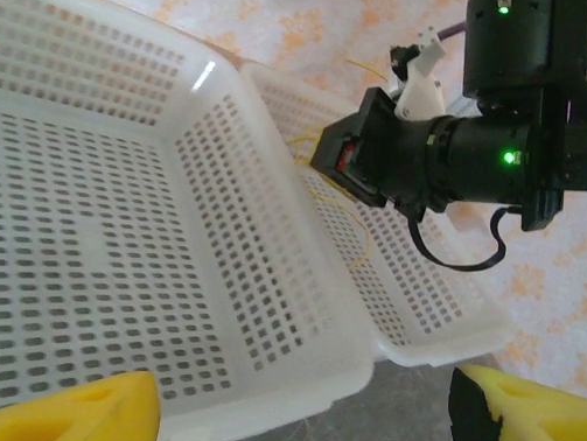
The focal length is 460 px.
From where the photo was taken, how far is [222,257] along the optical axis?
1.308 ft

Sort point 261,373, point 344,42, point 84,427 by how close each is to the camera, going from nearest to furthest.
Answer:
point 84,427 → point 261,373 → point 344,42

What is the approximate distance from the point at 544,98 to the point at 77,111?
0.372m

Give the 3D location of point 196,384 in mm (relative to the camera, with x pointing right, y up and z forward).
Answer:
(-69, -117, 327)

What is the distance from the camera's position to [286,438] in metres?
0.355

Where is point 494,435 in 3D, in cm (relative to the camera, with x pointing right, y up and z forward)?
(3.2, -3.4, 7.1)

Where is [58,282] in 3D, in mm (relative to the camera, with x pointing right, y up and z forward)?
(-159, -42, 310)

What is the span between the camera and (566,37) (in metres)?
0.245

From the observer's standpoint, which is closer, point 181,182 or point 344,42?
point 181,182

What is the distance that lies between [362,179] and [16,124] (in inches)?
11.08

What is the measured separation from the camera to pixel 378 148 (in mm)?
330

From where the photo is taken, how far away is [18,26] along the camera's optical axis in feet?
1.146

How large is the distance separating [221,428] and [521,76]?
0.242 m

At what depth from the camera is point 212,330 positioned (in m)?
0.366

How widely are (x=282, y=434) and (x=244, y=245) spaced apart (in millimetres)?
153

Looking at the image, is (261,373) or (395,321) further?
(395,321)

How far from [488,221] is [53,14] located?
622 mm

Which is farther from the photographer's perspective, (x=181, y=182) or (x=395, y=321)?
(x=395, y=321)

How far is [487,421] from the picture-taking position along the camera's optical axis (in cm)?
7.4

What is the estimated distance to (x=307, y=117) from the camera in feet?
1.902

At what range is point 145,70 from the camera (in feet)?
1.386

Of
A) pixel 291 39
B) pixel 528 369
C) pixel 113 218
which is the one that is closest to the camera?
pixel 113 218

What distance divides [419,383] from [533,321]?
0.252 m
